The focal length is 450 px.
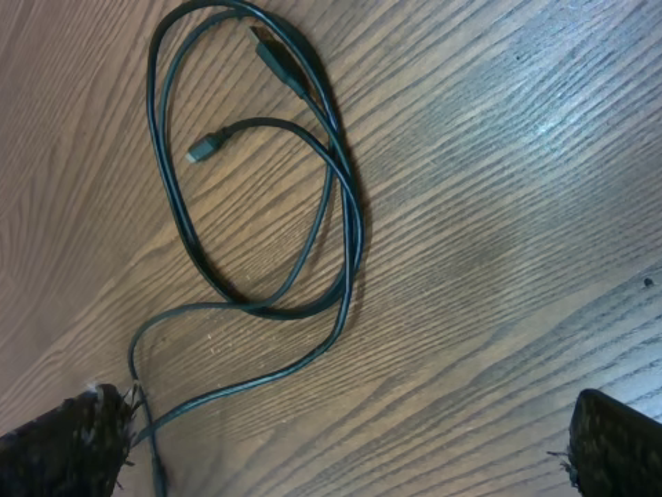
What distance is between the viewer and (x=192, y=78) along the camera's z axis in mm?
285

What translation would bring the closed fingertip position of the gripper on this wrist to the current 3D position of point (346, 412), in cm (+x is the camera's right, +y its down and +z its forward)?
(0.5, 6.8, 18.5)

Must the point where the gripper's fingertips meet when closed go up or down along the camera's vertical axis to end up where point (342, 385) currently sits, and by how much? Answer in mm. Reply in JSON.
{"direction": "down", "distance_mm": 50}

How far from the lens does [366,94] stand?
22.8 centimetres

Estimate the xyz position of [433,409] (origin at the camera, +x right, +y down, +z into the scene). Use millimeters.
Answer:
(58, 90, 248)

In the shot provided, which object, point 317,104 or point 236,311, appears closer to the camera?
point 317,104

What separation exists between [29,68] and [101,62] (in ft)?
0.302

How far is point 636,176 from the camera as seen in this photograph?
175 millimetres

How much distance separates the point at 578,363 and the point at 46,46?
0.422 meters

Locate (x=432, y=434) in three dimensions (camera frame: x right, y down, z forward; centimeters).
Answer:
(5.8, 10.6, 25.2)

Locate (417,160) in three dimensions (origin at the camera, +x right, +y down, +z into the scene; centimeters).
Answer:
(4.3, -4.4, 22.2)

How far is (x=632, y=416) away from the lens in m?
0.076

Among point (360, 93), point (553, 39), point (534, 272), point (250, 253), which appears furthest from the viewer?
point (250, 253)

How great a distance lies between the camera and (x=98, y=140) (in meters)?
0.346

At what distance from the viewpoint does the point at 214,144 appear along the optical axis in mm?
277

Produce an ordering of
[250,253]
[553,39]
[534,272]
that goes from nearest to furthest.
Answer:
[553,39], [534,272], [250,253]

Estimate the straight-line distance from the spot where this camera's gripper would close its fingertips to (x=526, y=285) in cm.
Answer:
14.4

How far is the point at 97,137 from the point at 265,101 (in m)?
0.162

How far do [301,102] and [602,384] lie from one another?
20.8cm

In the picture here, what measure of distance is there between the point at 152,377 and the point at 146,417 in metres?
0.041

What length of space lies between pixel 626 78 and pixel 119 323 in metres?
0.387

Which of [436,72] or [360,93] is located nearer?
[436,72]

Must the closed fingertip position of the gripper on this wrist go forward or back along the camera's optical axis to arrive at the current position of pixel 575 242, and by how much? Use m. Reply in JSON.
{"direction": "forward", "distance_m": 0.097}

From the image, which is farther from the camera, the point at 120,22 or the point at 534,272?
the point at 120,22

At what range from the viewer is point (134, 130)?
32.3cm

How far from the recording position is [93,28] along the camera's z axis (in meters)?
0.322

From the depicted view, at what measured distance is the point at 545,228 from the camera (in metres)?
0.197
